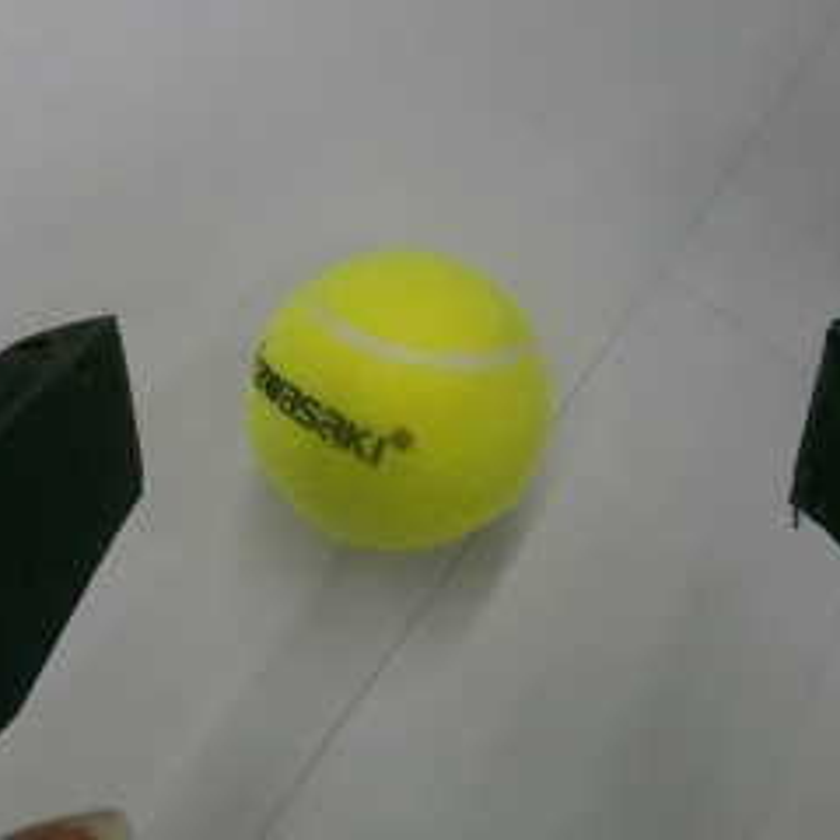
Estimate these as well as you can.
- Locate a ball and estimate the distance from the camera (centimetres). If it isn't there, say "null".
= <400, 400>, 14 centimetres
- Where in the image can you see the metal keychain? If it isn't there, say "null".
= null
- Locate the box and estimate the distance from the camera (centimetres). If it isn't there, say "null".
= null
